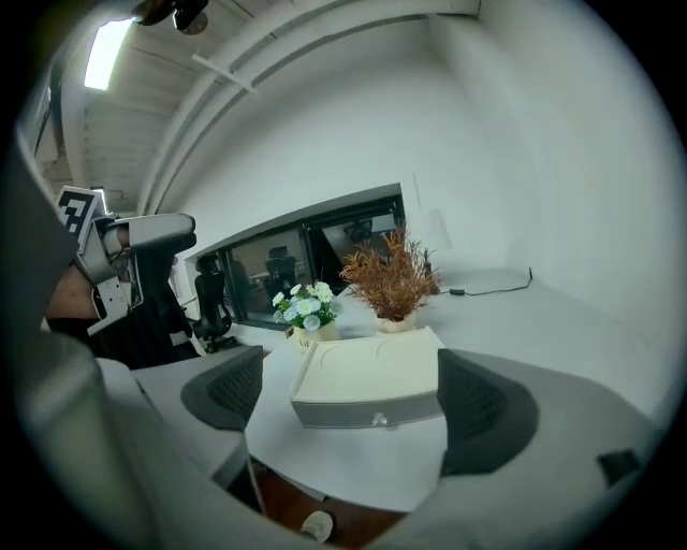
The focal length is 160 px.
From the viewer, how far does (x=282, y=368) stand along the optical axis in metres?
0.339

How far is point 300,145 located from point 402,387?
4.852 feet

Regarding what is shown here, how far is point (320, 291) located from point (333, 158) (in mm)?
1027

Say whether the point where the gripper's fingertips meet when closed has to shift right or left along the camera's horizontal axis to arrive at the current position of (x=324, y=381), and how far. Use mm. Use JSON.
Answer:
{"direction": "left", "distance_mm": 25}

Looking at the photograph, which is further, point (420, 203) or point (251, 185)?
point (251, 185)

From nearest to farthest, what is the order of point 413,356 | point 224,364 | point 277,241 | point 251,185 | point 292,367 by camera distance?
1. point 224,364
2. point 413,356
3. point 292,367
4. point 251,185
5. point 277,241

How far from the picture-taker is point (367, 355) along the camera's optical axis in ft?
0.859

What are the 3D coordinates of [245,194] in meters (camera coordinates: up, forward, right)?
(0.742, 1.331, -0.976)

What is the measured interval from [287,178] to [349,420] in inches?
56.09

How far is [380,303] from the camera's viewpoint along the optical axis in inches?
12.54

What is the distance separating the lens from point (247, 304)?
7.216 ft

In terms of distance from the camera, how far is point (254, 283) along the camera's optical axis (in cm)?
202.3

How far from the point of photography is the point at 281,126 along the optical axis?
1.048 metres

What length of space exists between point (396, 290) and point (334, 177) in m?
0.988

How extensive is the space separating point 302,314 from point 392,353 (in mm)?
192

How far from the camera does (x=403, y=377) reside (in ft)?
0.639

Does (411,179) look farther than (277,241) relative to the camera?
No

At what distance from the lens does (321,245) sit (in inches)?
63.67

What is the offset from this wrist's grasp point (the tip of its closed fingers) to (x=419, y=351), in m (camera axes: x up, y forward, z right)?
(-0.080, 0.131, 0.128)

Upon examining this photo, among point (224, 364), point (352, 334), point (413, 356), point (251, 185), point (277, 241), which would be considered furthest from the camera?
point (277, 241)

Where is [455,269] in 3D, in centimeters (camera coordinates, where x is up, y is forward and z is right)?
(1.4, 84.8, 64.9)

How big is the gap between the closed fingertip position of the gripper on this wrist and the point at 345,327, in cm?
43.9

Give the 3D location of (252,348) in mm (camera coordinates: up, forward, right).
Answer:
(-42, 75, -50)

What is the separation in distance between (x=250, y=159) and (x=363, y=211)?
1.200m

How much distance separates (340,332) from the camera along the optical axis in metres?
0.491

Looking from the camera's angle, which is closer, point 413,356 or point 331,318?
point 413,356

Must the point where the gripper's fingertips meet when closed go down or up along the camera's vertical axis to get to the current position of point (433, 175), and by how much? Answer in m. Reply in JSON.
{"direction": "up", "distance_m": 0.608}
